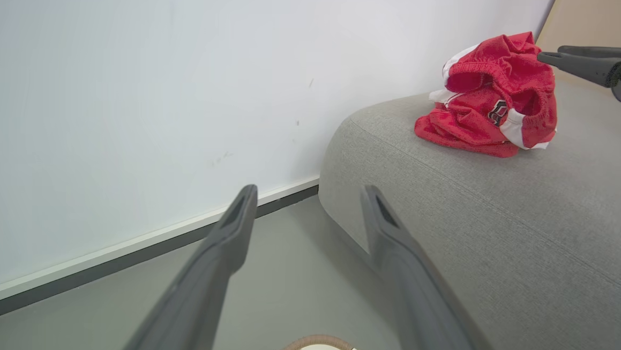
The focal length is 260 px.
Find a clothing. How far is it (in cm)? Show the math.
Position in the image: (493, 98)
Opposite edges: (478, 44), (489, 155)
Size in pixels = sqrt((489 - 478)**2 + (155 - 44)**2) = 112 px
Physical size ~ 16.1 cm
Depth = focal length * physical size / size in pixels = 260 * 16.1 / 112 = 37.4 cm
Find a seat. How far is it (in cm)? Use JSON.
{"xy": [500, 221], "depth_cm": 33.3}
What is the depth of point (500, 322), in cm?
33.9
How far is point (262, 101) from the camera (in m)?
0.54
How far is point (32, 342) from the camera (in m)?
0.41
